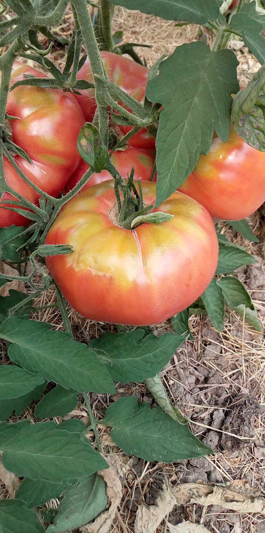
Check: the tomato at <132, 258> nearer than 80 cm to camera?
Yes.

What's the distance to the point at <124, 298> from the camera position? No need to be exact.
38 cm.

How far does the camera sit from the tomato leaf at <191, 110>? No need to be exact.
37 cm.

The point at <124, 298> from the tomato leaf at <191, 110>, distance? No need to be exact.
12 cm.

